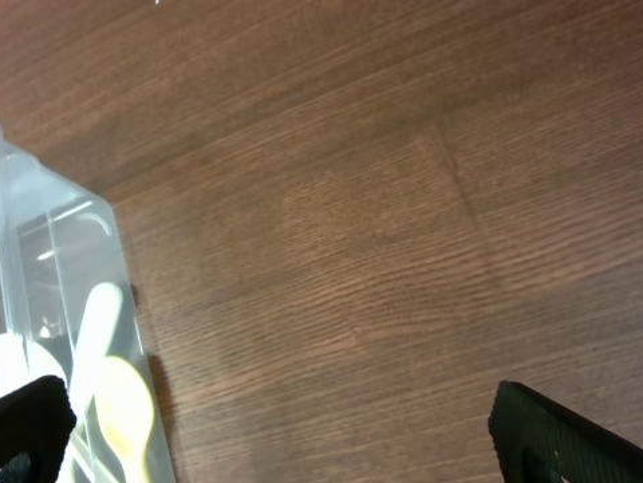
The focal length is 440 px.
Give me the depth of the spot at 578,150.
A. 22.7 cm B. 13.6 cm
A
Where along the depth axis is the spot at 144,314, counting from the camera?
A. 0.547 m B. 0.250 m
B
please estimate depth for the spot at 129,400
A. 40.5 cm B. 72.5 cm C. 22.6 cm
C
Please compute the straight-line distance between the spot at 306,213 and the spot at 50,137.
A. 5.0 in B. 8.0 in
B
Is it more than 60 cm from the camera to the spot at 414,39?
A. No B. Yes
A
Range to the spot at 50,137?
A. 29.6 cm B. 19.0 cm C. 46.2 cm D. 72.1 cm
A
